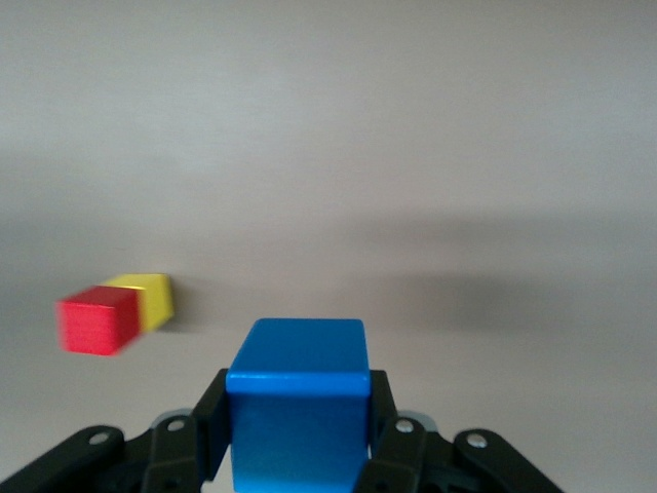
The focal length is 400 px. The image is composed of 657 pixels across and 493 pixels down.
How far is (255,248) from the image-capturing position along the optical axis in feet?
1.37

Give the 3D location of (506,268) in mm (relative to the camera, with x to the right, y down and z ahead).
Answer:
(177, 21, 400)

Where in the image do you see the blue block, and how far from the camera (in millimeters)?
(298, 401), 135 millimeters

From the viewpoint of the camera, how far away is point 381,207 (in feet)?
1.30

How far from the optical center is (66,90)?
39.7cm

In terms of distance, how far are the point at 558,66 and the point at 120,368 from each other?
0.56 m

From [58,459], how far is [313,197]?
322 millimetres

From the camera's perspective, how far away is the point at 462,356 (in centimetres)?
42.4

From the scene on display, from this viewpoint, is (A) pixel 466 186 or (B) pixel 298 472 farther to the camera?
(A) pixel 466 186

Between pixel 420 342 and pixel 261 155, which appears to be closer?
pixel 261 155

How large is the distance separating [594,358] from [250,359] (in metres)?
0.41

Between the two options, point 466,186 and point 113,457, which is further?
point 466,186

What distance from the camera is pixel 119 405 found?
47.3 centimetres

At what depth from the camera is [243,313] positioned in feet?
1.43

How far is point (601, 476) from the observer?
1.446ft

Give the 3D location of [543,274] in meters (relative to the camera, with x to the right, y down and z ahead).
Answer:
(0.214, 0.027, 0.398)

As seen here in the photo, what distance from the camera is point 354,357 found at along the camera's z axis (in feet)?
0.48

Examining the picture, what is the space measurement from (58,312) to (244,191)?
0.27 meters
